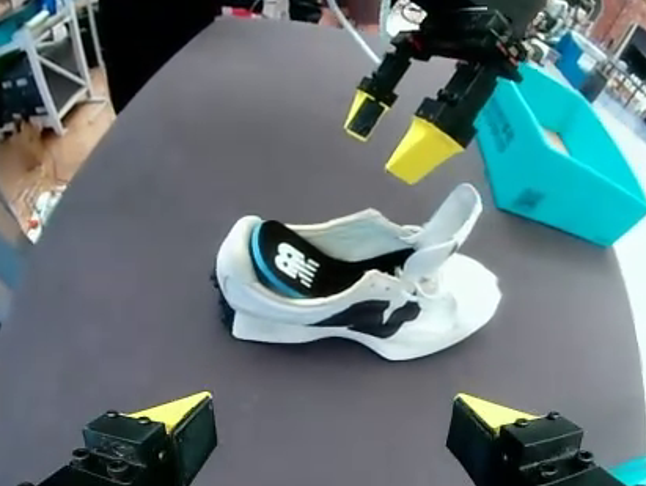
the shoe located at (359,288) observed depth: 24 cm
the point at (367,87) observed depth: 23 cm
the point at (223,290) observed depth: 27 cm
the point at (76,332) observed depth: 28 cm
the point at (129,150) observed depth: 43 cm
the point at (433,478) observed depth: 25 cm
